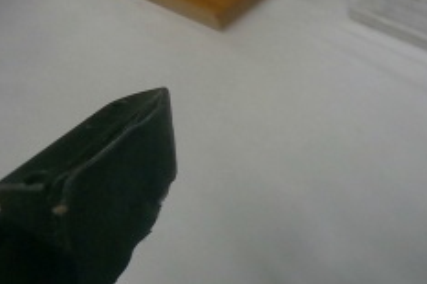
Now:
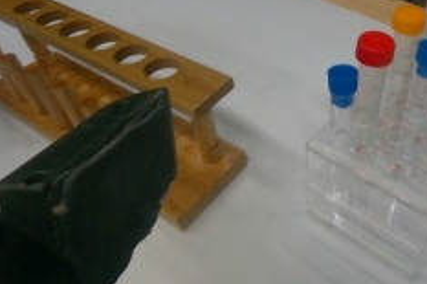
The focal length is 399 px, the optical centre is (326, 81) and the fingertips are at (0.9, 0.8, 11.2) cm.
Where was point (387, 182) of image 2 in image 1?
out of view
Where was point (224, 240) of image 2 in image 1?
[263, 38]
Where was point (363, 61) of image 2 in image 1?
out of view
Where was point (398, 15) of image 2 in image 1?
out of view
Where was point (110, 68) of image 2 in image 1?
out of view
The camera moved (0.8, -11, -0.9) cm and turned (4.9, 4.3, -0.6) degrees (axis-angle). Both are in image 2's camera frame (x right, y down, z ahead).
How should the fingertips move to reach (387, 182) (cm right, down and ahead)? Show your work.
In image 1: out of view, so can't triangulate
Depth ≈ 20.7 cm
Right of the camera = (x - centre x) · depth / focal length = (387 - 326) · 20.7 / 399 = 3.2 cm
Down from the camera = (y - centre y) · depth / focal length = (182 - 81) · 20.7 / 399 = 5.2 cm
Offset = (right, down, depth) - fingertips = (3.2, 5.2, 20.7) - (0.9, 0.8, 11.2) = (2.3, 4.4, 9.5) cm
Between the fingers? no
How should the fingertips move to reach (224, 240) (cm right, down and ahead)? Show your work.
In image 1: (263, 38)
Lens distortion: small
With the camera's turn undone = (263, 38) rotated by (-4.9, -4.3, 0.6) degrees = (233, 71)
Disparity in y = 71 - 240 = -169 px
Pixels from centre = 71 - 81 = -10 px
Depth = (focal length · move down - pixels from centre · move ahead) / disparity = (399 · (-11) - (-10) · (-0.9)) / (-169) = (-4389 - 9) / (-169) = -4398 / (-169) = 26.0 cm
Right of the camera = (x - centre x) · depth / focal length = (224 - 326) · 26.0 / 399 = -6.6 cm
Down from the camera = (y - centre y) · depth / focal length = (240 - 81) · 26.0 / 399 = 10.4 cm
Offset = (right, down, depth) - fingertips = (-6.6, 10.4, 26.0) - (0.9, 0.8, 11.2) = (-7.5, 9.6, 14.8) cm
Between the fingers? no
